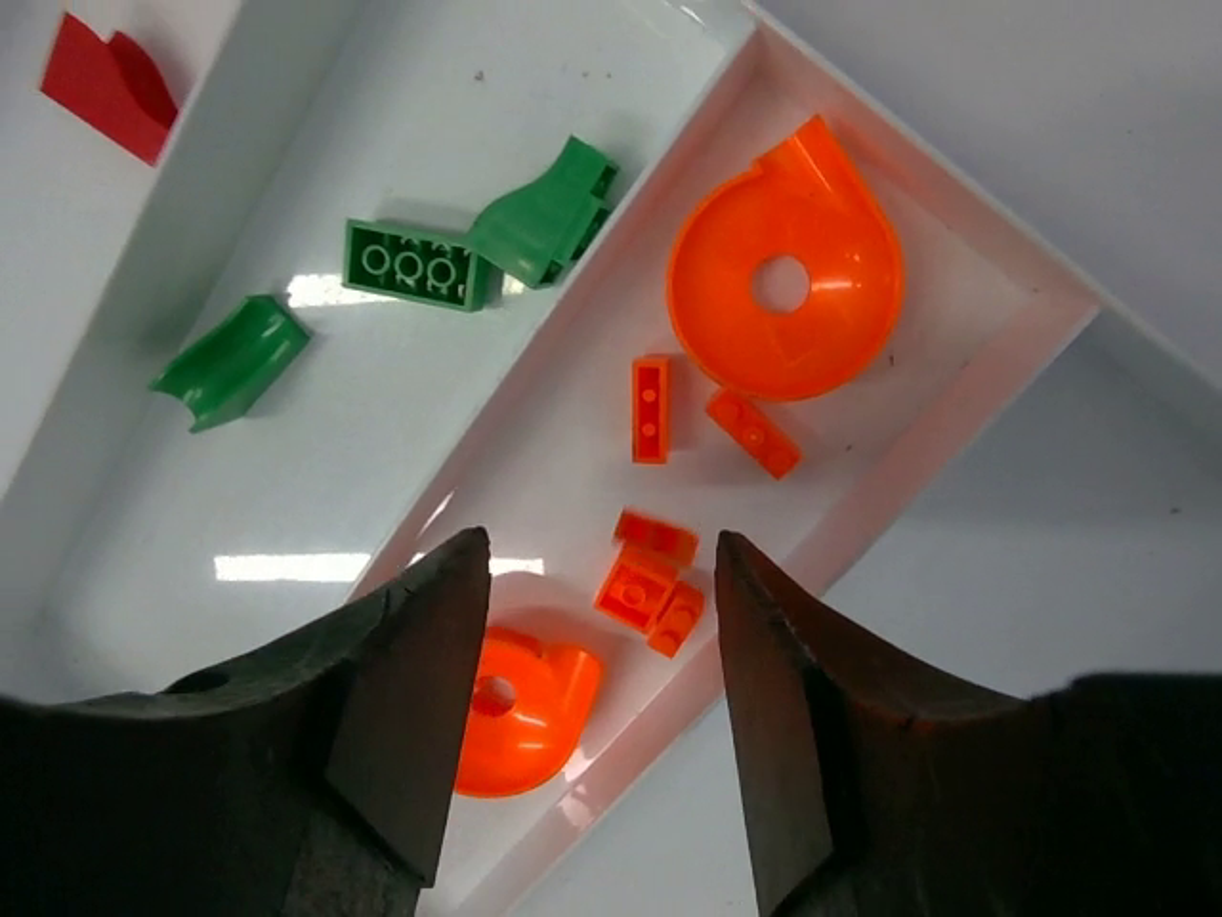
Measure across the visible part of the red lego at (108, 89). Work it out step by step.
Physical size ~ 2.3 cm
Endpoints: (86, 123), (139, 46)
Apparent size = sqrt((139 - 86)**2 + (123 - 46)**2) = 93 px
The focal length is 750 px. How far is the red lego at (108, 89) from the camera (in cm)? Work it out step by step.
Depth = focal length * physical size / apparent size = 750 * 2.3 / 93 = 18.5 cm
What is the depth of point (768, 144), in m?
0.16
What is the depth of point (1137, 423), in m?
0.16
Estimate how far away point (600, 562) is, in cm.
19.4
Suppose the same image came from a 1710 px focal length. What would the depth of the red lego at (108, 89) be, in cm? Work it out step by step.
Depth = focal length * physical size / apparent size = 1710 * 2.3 / 93 = 42.3 cm
